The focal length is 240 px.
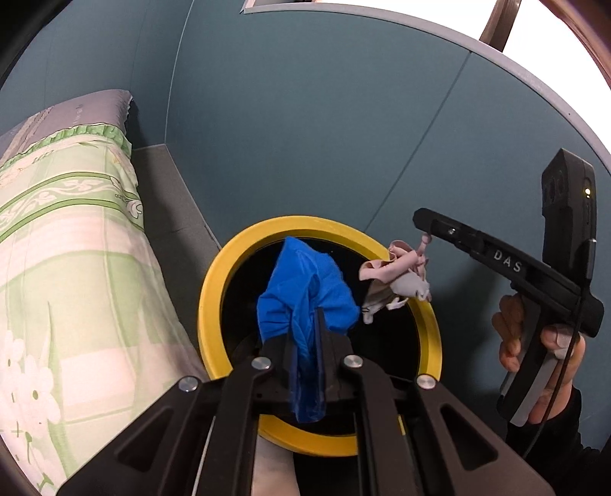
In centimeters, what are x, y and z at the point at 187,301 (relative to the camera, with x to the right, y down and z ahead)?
(-40.6, 14.5, 72.6)

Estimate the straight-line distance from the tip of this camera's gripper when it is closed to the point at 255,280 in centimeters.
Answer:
14.8

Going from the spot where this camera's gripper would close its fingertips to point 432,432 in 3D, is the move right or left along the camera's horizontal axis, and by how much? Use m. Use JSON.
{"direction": "right", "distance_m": 0.035}

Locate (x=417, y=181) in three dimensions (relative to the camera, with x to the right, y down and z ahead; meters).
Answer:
(0.156, -0.109, 0.288)

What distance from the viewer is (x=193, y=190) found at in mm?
985

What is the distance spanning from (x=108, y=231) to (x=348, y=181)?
372 millimetres

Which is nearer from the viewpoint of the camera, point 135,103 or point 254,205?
point 254,205

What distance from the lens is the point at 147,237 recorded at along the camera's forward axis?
0.811m

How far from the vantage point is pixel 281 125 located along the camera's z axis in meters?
0.448

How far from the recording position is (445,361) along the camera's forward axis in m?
0.323

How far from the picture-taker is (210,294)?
0.609 feet

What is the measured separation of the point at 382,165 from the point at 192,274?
0.737 m

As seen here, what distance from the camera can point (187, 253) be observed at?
835 mm

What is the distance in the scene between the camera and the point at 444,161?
0.248m

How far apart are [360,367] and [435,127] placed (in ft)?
1.012

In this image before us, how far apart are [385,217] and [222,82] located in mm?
677

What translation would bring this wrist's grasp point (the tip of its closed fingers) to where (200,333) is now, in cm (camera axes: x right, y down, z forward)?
(-8.1, 2.3, 3.2)

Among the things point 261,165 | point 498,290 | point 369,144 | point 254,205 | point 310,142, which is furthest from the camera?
point 254,205

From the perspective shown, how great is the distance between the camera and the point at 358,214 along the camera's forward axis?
384mm

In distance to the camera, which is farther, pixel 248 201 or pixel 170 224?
pixel 170 224

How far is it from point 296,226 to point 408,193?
0.557 feet

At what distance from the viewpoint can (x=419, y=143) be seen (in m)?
0.265

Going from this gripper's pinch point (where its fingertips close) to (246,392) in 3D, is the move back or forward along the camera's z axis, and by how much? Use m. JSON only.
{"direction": "back", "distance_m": 0.068}

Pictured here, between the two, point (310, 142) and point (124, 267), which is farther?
point (310, 142)

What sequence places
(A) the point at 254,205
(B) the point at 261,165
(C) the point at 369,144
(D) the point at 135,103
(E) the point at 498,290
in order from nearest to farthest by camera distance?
(E) the point at 498,290 < (C) the point at 369,144 < (B) the point at 261,165 < (A) the point at 254,205 < (D) the point at 135,103

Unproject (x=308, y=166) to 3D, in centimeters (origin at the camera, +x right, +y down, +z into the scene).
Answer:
(0.6, -18.0, 43.2)

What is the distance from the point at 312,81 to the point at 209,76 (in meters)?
0.571
